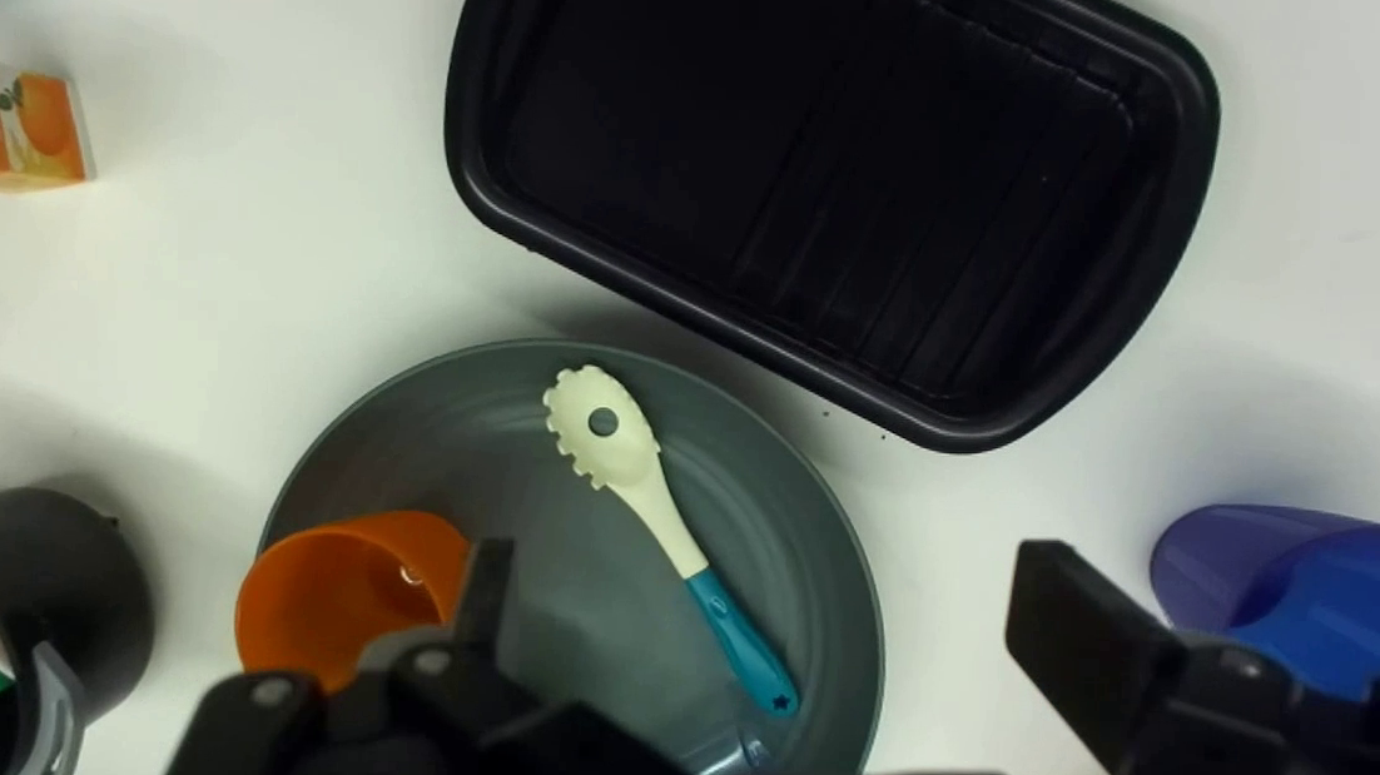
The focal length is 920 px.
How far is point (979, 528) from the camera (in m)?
0.359
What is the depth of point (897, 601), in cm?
37.1
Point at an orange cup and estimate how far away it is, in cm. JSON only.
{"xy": [328, 600], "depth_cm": 36.2}
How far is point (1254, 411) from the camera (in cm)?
33.8
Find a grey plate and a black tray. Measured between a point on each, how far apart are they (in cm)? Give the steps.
Grey plate: at (541, 443), depth: about 37.2 cm
Black tray: at (830, 188), depth: about 34.1 cm
Gap in the image plane: about 14.4 cm
Depth gap = 37.2 - 34.1 = 3.1 cm
Straight-line distance = sqrt(gap in the image plane^2 + depth gap^2) = sqrt(14.4^2 + 3.1^2) = 14.7 cm
